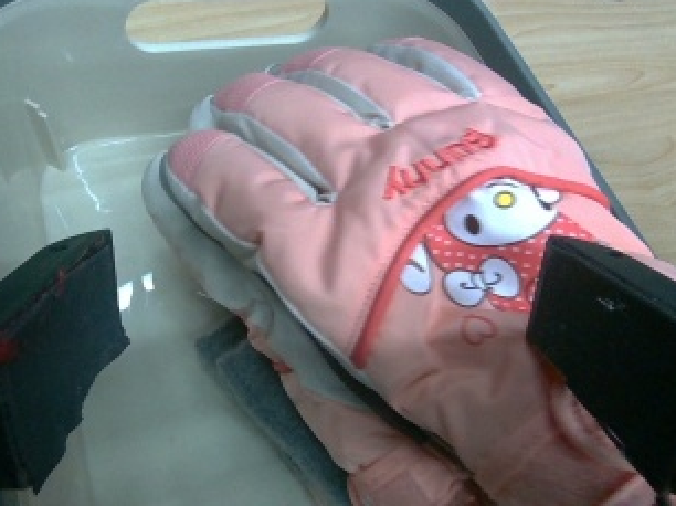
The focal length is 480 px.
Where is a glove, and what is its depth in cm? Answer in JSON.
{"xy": [370, 184], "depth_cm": 10.5}
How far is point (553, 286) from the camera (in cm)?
8.6
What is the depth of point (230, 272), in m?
0.13
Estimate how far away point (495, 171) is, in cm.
10.3
